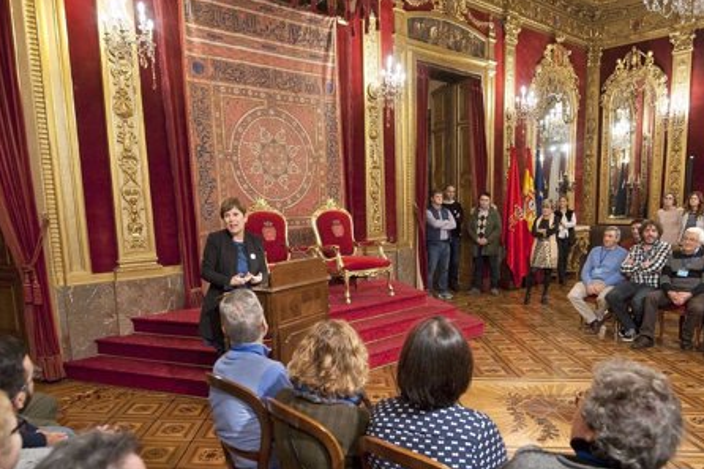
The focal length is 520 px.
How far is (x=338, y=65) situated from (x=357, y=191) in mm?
1474

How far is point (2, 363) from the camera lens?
5.81 feet

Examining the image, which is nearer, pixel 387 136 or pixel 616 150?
pixel 387 136

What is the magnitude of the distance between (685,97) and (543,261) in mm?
3839

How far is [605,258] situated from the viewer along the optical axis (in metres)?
5.44

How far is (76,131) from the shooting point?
464 centimetres

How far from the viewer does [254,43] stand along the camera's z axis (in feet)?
18.6

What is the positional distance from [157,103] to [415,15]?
11.7 feet

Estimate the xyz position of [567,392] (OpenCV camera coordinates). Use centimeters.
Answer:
(165, 121, 378)

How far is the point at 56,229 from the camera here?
456 cm

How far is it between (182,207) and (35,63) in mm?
1556

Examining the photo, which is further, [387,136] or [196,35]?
[387,136]

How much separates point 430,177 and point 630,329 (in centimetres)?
487

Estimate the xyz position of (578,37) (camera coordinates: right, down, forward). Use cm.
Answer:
(396, -340, 913)

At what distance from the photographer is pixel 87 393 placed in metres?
4.09

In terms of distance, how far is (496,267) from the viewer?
7713mm

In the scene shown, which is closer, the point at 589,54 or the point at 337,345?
the point at 337,345

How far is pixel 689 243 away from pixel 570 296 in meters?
1.26

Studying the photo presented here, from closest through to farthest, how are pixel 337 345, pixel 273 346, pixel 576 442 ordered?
pixel 576 442 → pixel 337 345 → pixel 273 346

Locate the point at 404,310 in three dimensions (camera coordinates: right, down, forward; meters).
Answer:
(0.58, 0.82, 5.49)

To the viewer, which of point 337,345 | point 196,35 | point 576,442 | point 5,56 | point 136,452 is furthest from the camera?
point 196,35

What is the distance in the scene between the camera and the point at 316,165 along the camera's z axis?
6.14 meters

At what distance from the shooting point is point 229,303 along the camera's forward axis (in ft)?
6.85
